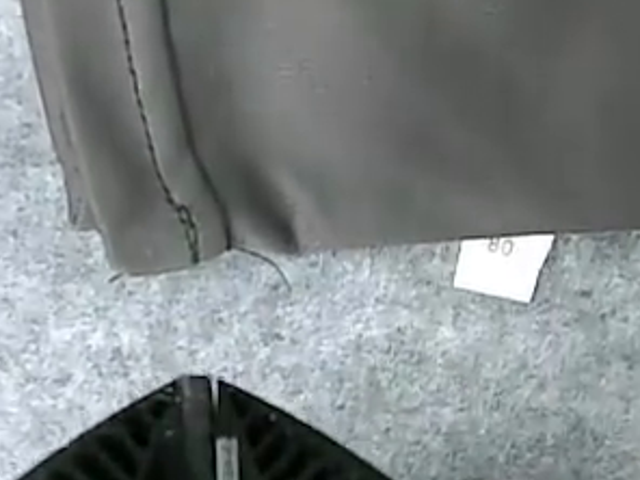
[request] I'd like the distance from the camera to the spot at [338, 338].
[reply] The spot at [338, 338] lies at roughly 19.3 cm from the camera.
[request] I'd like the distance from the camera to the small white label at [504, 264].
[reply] The small white label at [504, 264] lies at roughly 18.8 cm from the camera.
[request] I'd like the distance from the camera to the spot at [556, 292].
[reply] The spot at [556, 292] lies at roughly 19.2 cm from the camera.
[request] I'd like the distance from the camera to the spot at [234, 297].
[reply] The spot at [234, 297] lies at roughly 18.8 cm from the camera.
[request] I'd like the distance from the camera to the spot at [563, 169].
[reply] The spot at [563, 169] lies at roughly 18.1 cm from the camera.
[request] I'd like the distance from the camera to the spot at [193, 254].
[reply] The spot at [193, 254] lies at roughly 18.3 cm from the camera.
